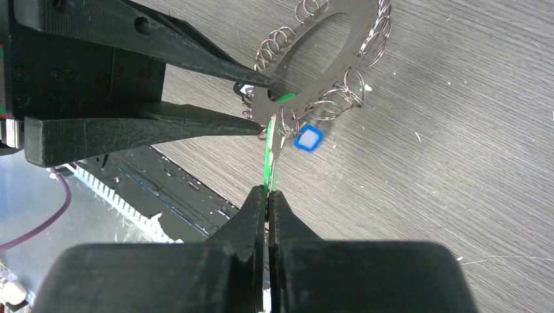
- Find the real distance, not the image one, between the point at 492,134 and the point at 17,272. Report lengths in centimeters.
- 82.7 cm.
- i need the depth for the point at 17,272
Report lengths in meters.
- 0.575 m.
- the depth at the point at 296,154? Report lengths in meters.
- 0.302 m.
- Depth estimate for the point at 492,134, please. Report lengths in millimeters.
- 233 mm.
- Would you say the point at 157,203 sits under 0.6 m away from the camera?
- Yes.
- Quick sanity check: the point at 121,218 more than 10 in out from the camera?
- Yes.
